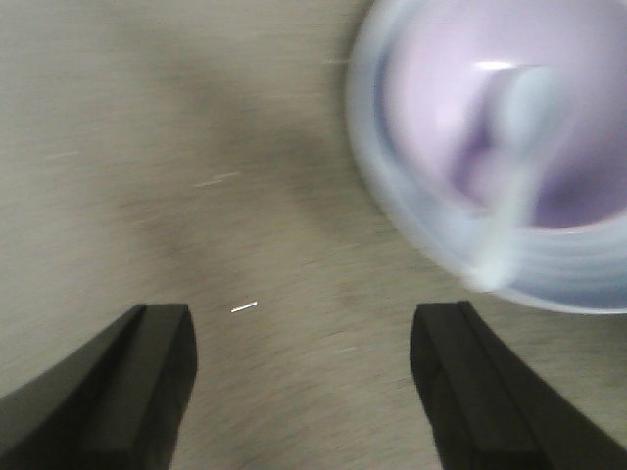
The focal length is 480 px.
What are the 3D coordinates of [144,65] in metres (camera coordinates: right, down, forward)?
(-0.118, -0.113, 0.366)

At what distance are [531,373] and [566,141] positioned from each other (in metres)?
0.24

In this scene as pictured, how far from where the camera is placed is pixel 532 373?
0.283 feet

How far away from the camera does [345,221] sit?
1.033 feet

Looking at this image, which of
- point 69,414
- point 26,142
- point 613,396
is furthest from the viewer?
point 26,142

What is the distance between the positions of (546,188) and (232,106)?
0.688ft

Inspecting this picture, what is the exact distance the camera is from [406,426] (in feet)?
0.95

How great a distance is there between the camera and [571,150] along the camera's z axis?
281mm

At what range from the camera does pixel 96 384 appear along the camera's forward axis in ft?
0.27

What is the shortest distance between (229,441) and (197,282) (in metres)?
0.10

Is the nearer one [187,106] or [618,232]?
[618,232]

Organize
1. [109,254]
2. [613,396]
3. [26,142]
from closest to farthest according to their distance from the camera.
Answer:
[613,396] → [109,254] → [26,142]

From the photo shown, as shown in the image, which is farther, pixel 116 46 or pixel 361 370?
pixel 116 46

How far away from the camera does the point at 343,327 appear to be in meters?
0.30

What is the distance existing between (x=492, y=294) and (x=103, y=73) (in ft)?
1.05

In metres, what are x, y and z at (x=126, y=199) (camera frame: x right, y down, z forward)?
(-0.127, -0.011, 0.352)

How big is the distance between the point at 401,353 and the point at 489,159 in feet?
0.42

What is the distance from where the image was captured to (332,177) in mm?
321

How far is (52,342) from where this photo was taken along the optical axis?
34.8cm

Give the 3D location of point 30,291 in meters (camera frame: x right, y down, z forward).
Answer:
(-0.198, 0.057, 0.358)

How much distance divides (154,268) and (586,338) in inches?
10.81

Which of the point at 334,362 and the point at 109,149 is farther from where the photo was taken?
the point at 109,149

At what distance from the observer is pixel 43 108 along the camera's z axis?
1.243 feet
